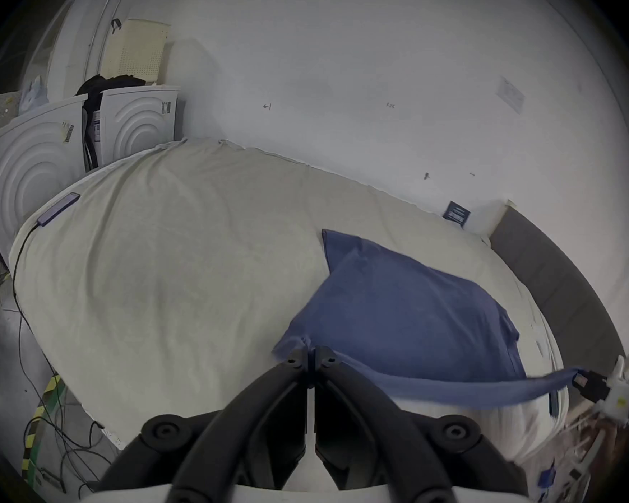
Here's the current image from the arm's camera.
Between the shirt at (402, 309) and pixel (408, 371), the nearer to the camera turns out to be pixel (408, 371).
